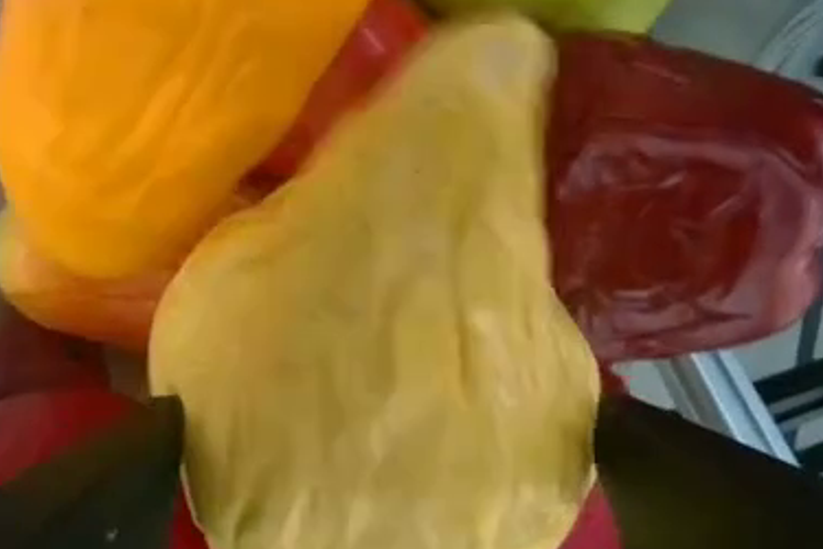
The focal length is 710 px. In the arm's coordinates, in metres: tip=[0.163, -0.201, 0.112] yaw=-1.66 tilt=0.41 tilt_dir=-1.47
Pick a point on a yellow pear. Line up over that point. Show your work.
Yellow pear: pixel (387, 343)
Going straight down, the gripper lands at: (401, 428)
Gap right in the picture ≈ -0.004 m
Gap up in the picture ≈ 0.016 m
Picture right, in the arm's axes = (cos(yaw), sin(yaw)) = (cos(-1.66), sin(-1.66)) = (-0.089, -0.996)
Picture up, in the arm's axes = (-sin(yaw), cos(yaw)) = (0.996, -0.089)
Move = gap right × picture right + gap up × picture up = -0.004 × (-0.089, -0.996) + 0.016 × (0.996, -0.089) = (0.016, 0.003) m
Target = tip + move = (0.163, -0.201) + (0.016, 0.003) = (0.179, -0.198) m
Length of the move = √(0.016² + 0.003²) = 0.016 m
Lined up before the move (within 0.02 m)? 0.016 < 0.02, so yes
